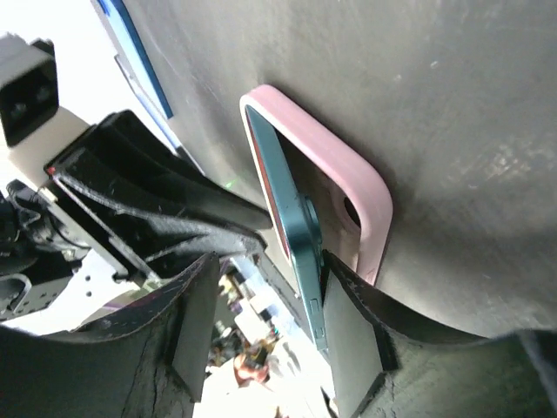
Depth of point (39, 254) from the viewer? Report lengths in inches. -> 10.7
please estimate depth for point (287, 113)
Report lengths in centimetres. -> 11.6
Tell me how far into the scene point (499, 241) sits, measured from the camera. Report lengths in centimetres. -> 7.7
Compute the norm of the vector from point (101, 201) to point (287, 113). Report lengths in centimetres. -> 12.6
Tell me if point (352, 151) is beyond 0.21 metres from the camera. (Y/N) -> N.
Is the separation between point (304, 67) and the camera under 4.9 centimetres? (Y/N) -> N.
